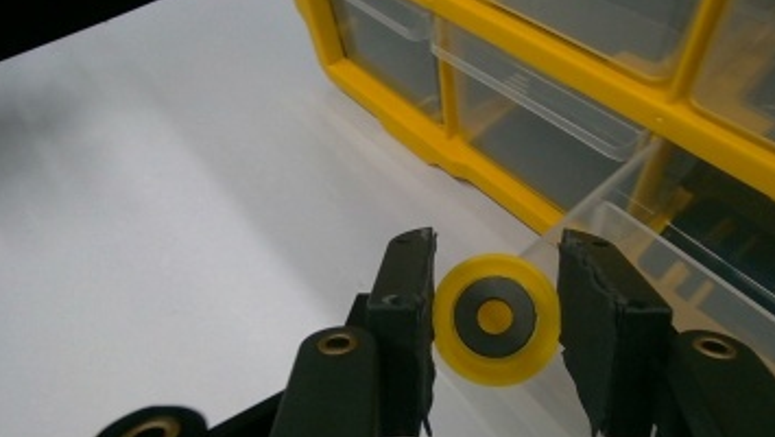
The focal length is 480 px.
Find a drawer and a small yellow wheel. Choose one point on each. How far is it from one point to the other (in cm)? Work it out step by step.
Drawer: pixel (573, 151), depth ≈ 22.1 cm
Small yellow wheel: pixel (496, 300), depth ≈ 9.0 cm
Difference in the image plane ≈ 7.0 cm
Depth difference = 22.1 − 9.0 = 13.1 cm
Distance = √(difference in the image plane² + depth difference²) = √(7.0² + 13.1²) = 14.9 cm
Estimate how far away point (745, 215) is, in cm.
24.5
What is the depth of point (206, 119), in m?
0.361
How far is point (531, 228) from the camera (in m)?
0.279
